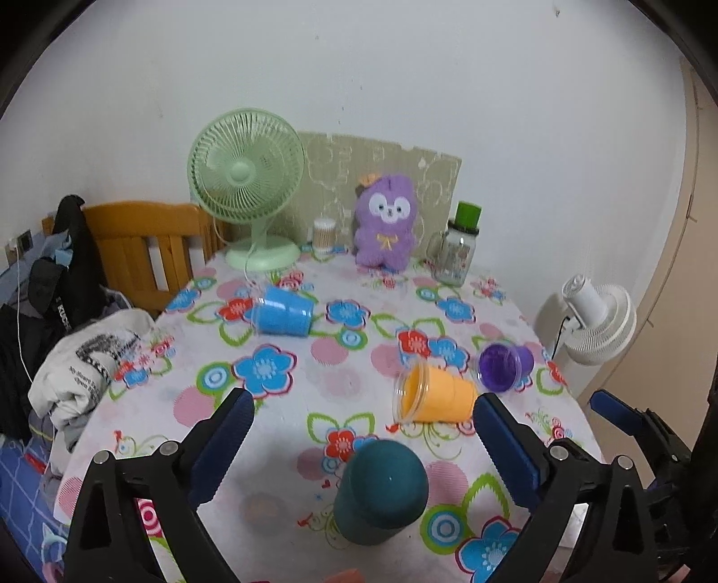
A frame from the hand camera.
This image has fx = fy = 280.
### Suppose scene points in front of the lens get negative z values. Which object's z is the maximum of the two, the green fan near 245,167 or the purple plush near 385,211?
The green fan

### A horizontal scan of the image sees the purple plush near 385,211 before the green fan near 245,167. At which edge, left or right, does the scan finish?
Left

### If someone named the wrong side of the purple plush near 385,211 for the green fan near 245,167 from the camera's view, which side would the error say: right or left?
Right

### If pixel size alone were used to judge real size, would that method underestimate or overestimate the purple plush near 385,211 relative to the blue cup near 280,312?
Underestimate

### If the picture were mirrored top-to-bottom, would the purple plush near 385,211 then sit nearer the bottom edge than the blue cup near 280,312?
Yes

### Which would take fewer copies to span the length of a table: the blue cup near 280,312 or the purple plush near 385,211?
The purple plush

